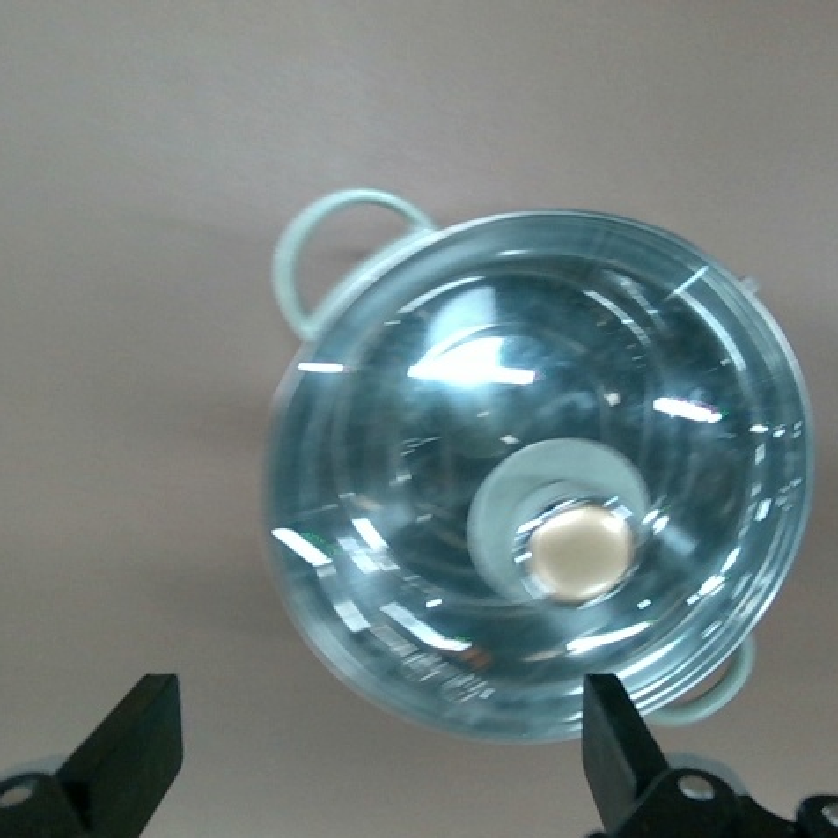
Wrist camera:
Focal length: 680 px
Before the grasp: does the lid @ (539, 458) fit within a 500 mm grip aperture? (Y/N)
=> Y
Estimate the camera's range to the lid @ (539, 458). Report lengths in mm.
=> approximately 260 mm
